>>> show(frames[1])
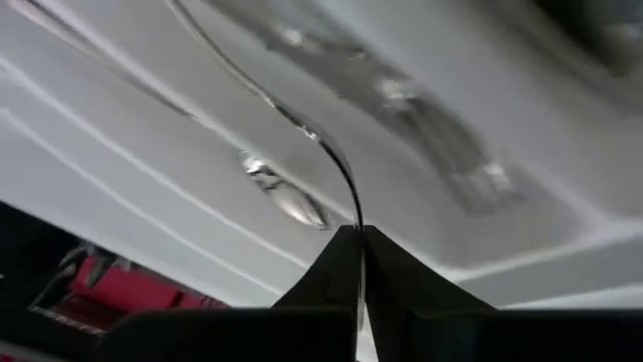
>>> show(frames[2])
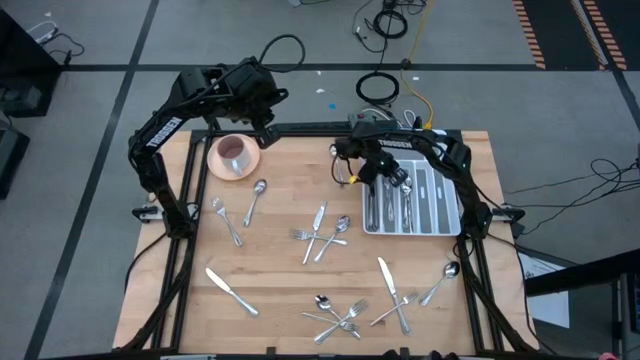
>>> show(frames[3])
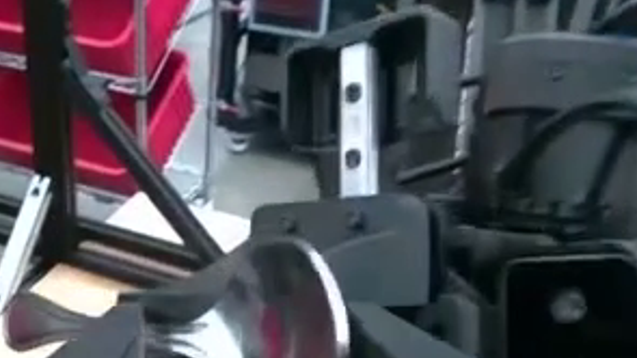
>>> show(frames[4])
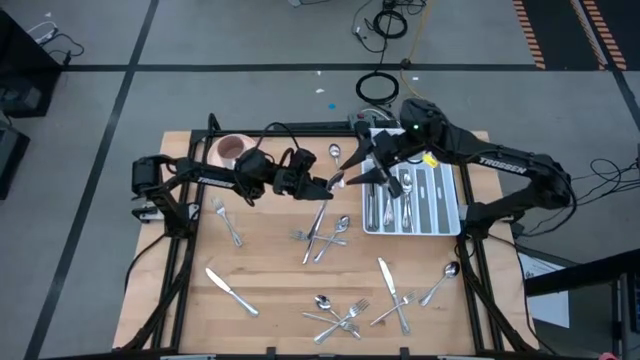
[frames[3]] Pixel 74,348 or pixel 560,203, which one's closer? Pixel 74,348.
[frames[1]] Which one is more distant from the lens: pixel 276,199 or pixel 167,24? Pixel 276,199.
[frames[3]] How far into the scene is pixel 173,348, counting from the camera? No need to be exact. 141 millimetres.
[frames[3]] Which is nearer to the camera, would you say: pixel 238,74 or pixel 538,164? Pixel 538,164.
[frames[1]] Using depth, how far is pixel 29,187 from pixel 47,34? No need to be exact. 142 millimetres.
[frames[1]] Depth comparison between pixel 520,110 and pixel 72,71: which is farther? Pixel 72,71.
